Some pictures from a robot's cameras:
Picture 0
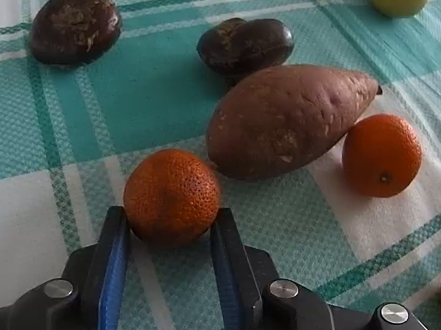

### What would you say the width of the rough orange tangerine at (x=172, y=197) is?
2.9 centimetres

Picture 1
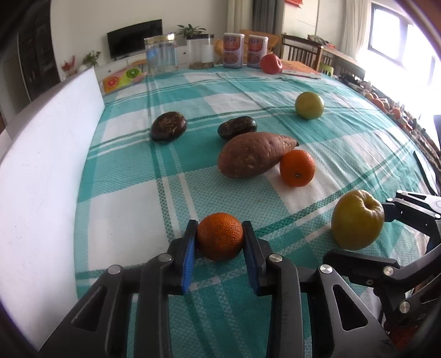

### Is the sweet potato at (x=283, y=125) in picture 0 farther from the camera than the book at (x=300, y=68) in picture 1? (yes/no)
no

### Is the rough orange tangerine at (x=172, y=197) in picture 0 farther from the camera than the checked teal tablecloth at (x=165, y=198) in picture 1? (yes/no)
no

